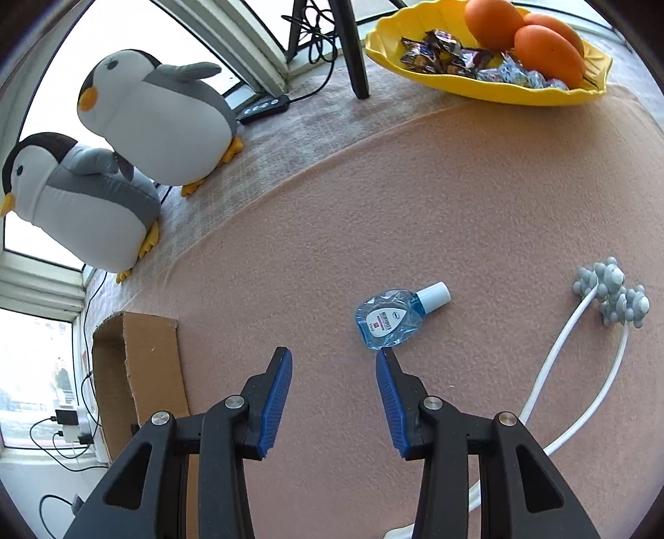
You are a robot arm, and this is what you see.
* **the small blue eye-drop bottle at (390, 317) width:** 2.7 cm
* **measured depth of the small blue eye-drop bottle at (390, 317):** 13.7 cm
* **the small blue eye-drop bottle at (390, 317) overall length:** 5.5 cm
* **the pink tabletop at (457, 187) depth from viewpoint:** 14.9 cm
